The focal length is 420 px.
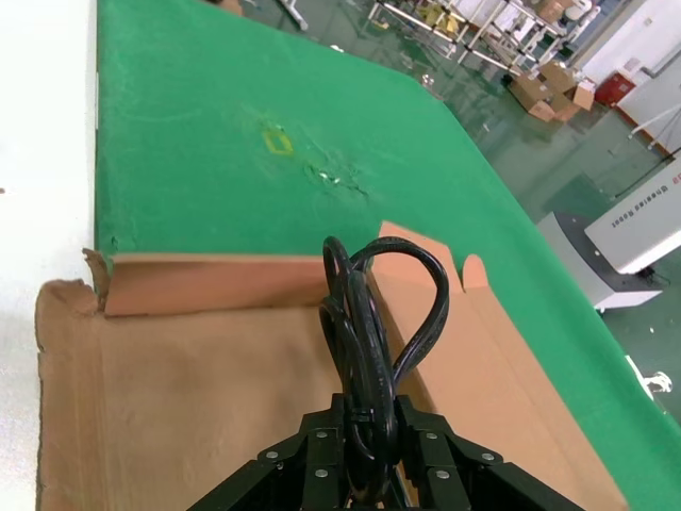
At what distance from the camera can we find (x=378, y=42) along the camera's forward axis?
357.0 centimetres

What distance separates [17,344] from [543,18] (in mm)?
4918

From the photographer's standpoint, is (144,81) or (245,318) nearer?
(245,318)

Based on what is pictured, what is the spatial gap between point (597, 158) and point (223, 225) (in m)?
5.00

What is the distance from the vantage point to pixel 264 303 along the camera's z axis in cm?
31.1

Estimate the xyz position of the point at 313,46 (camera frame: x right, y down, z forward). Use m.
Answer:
(-0.048, -0.346, 0.678)

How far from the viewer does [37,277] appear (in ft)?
0.84

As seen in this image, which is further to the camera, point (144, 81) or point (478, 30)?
point (478, 30)

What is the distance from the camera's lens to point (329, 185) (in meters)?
0.46

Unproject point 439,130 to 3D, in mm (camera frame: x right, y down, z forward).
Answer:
(167, -219, 716)

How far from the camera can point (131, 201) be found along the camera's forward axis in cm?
31.8

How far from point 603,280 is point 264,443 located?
2042mm

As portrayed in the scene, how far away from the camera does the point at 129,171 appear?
1.097 feet

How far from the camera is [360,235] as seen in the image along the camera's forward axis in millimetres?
429

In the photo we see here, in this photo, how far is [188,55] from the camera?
0.49 meters

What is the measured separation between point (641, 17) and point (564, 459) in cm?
682.2

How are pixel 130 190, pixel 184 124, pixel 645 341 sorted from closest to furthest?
pixel 130 190 → pixel 184 124 → pixel 645 341
